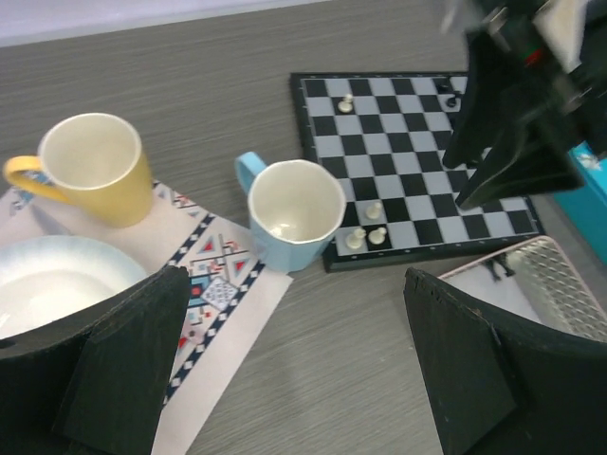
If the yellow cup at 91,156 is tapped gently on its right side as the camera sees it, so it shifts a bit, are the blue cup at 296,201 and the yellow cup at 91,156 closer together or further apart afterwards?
further apart
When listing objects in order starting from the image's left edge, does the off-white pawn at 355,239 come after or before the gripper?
after
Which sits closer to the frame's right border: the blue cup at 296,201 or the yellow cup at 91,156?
the blue cup
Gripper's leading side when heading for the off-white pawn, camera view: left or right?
right
